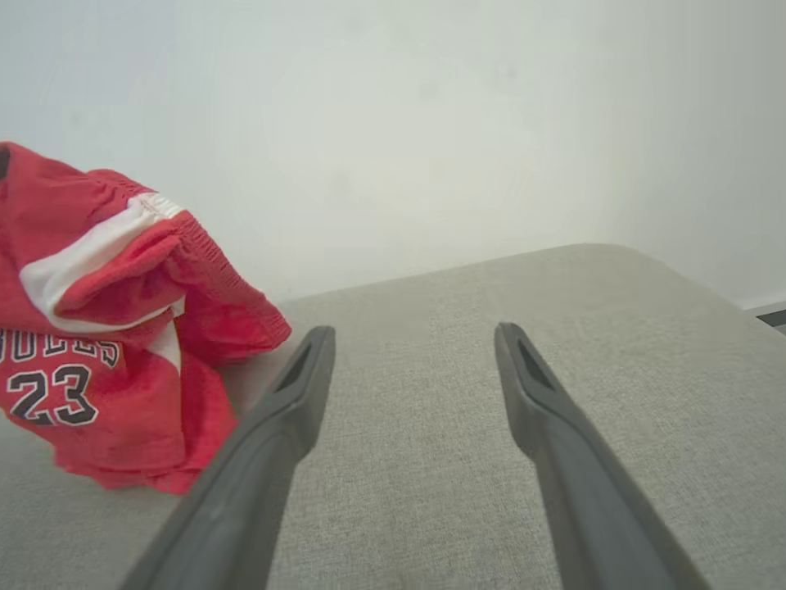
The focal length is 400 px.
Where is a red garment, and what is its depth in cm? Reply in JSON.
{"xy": [106, 304], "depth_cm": 20.0}
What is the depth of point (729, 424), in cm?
23.4
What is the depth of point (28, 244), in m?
0.18
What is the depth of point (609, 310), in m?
0.35
